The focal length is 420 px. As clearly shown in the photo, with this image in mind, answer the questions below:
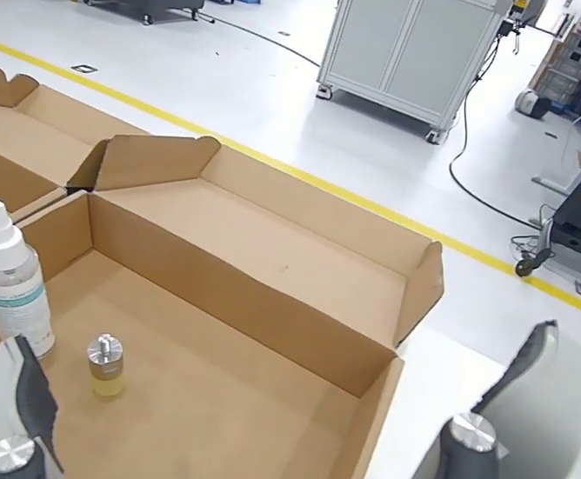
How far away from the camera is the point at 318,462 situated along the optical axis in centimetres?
30.7

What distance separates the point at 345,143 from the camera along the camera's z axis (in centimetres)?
240.2

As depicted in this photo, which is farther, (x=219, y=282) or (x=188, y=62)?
(x=188, y=62)

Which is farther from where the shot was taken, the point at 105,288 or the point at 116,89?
the point at 116,89

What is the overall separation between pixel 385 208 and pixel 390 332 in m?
1.618

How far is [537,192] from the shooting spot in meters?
2.492

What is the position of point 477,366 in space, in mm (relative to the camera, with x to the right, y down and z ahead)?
(202, 138, 448)

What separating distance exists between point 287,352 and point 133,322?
0.144m

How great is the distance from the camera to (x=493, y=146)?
2.925 meters

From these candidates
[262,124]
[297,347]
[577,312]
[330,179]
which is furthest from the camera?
[262,124]

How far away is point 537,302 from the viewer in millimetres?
1629

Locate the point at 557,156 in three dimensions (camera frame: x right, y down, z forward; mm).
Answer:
(1875, -581, 3122)

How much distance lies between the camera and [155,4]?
10.648ft

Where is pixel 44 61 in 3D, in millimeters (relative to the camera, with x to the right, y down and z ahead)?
(-1343, -969, 2299)

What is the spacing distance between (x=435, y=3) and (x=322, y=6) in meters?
3.270

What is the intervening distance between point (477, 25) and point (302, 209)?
2.200 meters

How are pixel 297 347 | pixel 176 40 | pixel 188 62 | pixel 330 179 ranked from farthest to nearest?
pixel 176 40 → pixel 188 62 → pixel 330 179 → pixel 297 347

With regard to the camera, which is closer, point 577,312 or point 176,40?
point 577,312

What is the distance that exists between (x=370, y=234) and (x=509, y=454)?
1.521 feet

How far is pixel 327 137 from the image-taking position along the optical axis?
240.5cm

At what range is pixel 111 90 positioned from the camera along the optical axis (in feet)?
7.197

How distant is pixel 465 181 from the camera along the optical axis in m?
2.356

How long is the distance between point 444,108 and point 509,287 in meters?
1.262
